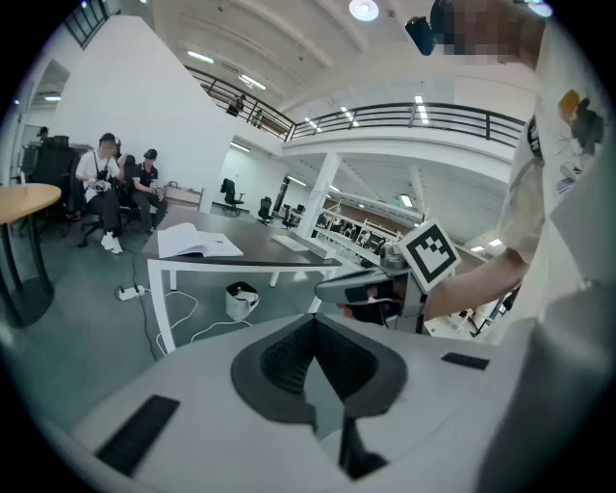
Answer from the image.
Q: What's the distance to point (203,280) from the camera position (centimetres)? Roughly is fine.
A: About 135 centimetres.
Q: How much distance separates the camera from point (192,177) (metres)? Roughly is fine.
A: About 2.13 metres.
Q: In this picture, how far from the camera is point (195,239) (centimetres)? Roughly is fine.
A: About 51 centimetres.
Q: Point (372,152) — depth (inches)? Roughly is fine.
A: About 87 inches.
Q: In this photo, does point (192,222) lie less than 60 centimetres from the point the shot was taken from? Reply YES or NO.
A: NO.
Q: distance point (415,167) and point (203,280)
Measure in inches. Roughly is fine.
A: About 146 inches.
